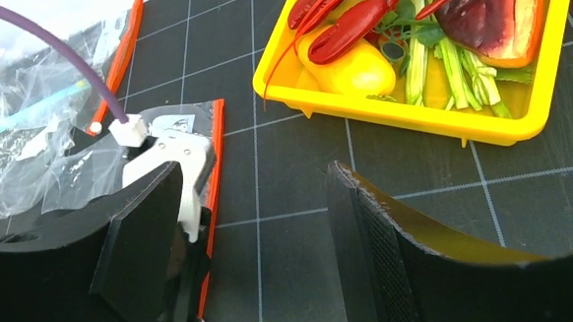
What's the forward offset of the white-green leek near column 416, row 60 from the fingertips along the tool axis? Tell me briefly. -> About 20 cm, forward only.
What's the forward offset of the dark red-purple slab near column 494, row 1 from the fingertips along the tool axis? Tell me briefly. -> About 19 cm, forward only.
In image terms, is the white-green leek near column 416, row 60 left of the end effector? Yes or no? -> No.
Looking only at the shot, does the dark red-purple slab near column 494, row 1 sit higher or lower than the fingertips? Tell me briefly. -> The dark red-purple slab near column 494, row 1 is higher in the shot.
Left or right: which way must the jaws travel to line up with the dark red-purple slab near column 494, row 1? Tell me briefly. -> I'd say right.
